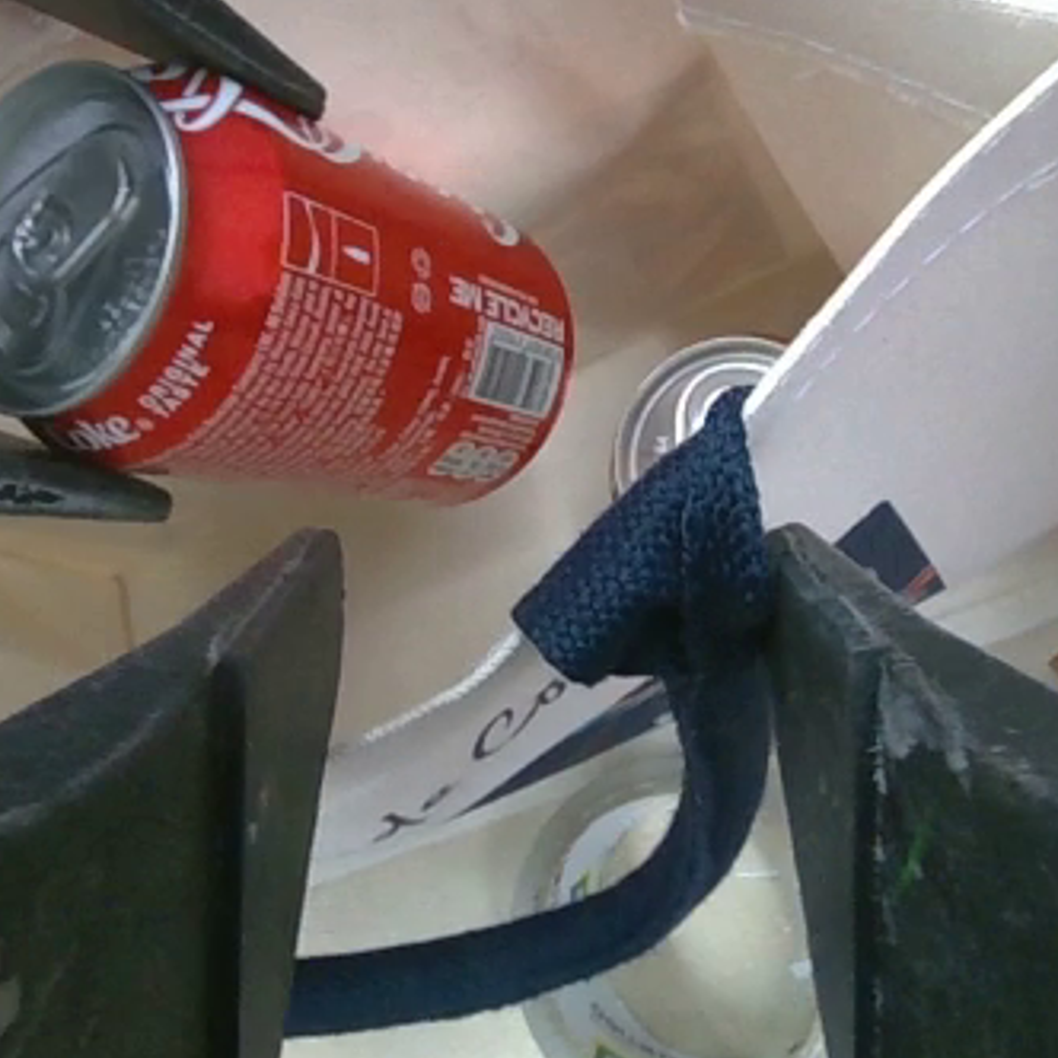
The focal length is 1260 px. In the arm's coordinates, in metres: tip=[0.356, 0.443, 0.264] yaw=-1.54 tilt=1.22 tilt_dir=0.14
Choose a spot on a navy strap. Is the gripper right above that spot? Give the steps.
Navy strap: pixel (661, 597)
Spot straight below the gripper: (811, 709)
Offset right in the picture ≈ 0.017 m, after correcting for the viewing angle (in raw pixels, the point is left of the landing spot)
Offset up in the picture ≈ -0.010 m, after correcting for the viewing angle (in raw pixels, the point is above the landing spot)
Picture right, in the arm's axes = (cos(yaw), sin(yaw)) = (cos(-1.54), sin(-1.54)) = (0.031, -1.000)
Picture up, in the arm's axes = (-sin(yaw), cos(yaw)) = (1.000, 0.031)
Move = offset right × picture right + offset up × picture up = 0.017 × (0.031, -1.000) + (-0.010) × (1.000, 0.031) = (-0.009, -0.017) m
Target = tip + move = (0.356, 0.443) + (-0.009, -0.017) = (0.347, 0.426) m
Length of the move = √((-0.009)² + (-0.017)²) = 0.019 m
Lined up (within 0.02 m)? 0.019 < 0.02, so yes
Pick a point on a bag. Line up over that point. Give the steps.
Bag: pixel (954, 208)
Spot straight below the gripper: (811, 709)
Offset right in the picture ≈ 0.050 m
Offset up in the picture ≈ 0.033 m
Picture right, in the arm's axes = (cos(yaw), sin(yaw)) = (cos(-1.54), sin(-1.54)) = (0.031, -1.000)
Picture up, in the arm's axes = (-sin(yaw), cos(yaw)) = (1.000, 0.031)
Move = offset right × picture right + offset up × picture up = 0.050 × (0.031, -1.000) + 0.033 × (1.000, 0.031) = (0.035, -0.049) m
Target = tip + move = (0.356, 0.443) + (0.035, -0.049) = (0.391, 0.394) m
Length of the move = √(0.035² + (-0.049)²) = 0.060 m
Lined up already (within 0.02 m)? 0.060 ≥ 0.02, so no
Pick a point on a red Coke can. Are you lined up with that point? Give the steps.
Red Coke can: pixel (180, 278)
Spot straight below the gripper: (811, 709)
Offset right in the picture ≈ -0.053 m
Offset up in the picture ≈ 0.041 m
Picture right, in the arm's axes = (cos(yaw), sin(yaw)) = (cos(-1.54), sin(-1.54)) = (0.031, -1.000)
Picture up, in the arm's axes = (-sin(yaw), cos(yaw)) = (1.000, 0.031)
Move = offset right × picture right + offset up × picture up = -0.053 × (0.031, -1.000) + 0.041 × (1.000, 0.031) = (0.039, 0.054) m
Target = tip + move = (0.356, 0.443) + (0.039, 0.054) = (0.395, 0.497) m
Length of the move = √(0.039² + 0.054²) = 0.067 m
Lined up (within 0.02 m)? 0.067 ≥ 0.02, so no
